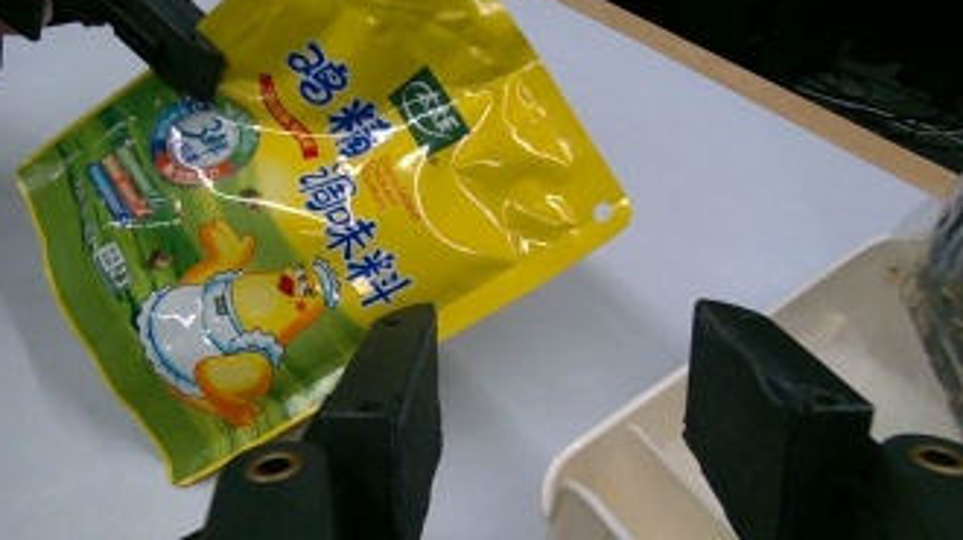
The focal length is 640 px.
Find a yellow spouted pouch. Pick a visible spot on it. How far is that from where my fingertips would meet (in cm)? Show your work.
Where the fingertips would meet: pixel (559, 343), depth ≈ 11.2 cm
Yellow spouted pouch: pixel (383, 179), depth ≈ 23.2 cm
Forward = object depth - fingertip depth = 23.2 - 11.2 = 12.0 cm
Right of the fingertips ≈ -5.5 cm
Down from the fingertips ≈ -5.3 cm
Total distance = sqrt(forward^2 + right^2 + down^2) = sqrt(12.0^2 + (-5.5)^2 + (-5.3)^2) = 14.2 cm
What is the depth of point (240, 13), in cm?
23.0
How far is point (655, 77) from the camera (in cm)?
48.3
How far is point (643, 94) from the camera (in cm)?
46.4
